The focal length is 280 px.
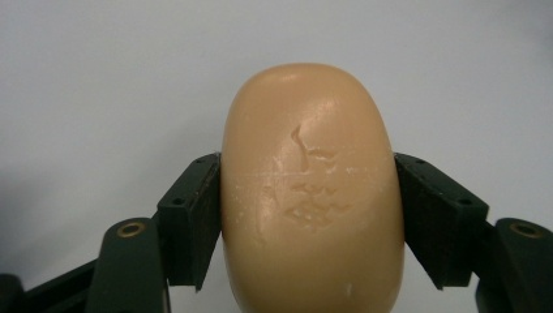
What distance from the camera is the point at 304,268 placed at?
0.236 feet

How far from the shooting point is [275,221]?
76 mm

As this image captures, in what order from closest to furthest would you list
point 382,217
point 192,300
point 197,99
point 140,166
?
point 382,217, point 192,300, point 140,166, point 197,99

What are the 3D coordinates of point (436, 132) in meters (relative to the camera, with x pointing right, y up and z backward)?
(0.110, 0.017, -0.194)

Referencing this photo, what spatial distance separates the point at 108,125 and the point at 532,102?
0.30m

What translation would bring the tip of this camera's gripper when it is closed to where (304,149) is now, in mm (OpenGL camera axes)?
(-2, 10, 33)

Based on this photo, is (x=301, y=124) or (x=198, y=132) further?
(x=198, y=132)

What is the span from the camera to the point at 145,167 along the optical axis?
0.18 meters

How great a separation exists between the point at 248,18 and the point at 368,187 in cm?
21.0

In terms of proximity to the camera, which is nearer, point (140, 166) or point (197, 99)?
point (140, 166)

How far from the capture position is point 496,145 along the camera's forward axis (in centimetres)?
19.0

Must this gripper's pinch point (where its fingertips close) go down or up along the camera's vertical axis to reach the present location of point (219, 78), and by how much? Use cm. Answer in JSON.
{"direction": "up", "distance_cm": 6.6}

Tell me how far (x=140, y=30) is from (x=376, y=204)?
23.9 centimetres

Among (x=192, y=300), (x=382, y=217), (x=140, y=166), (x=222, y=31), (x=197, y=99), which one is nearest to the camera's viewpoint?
(x=382, y=217)

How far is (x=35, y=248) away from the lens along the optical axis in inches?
6.23

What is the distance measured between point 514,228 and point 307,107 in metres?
0.06

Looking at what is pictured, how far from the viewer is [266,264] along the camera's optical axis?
0.07m

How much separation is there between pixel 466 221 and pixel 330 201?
1.25 inches

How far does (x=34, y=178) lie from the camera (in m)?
0.18

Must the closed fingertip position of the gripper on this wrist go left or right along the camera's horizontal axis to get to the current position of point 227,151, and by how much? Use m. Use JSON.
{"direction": "left", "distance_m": 0.025}

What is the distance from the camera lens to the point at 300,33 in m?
0.23

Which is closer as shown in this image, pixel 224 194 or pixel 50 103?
pixel 224 194

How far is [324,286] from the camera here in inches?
2.83

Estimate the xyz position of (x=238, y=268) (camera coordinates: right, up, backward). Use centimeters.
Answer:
(-1.1, -3.1, -7.8)

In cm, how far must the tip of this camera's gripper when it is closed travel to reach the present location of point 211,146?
9.2

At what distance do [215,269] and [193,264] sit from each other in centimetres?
9.4

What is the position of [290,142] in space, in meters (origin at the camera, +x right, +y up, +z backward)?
(0.004, 0.004, -0.082)
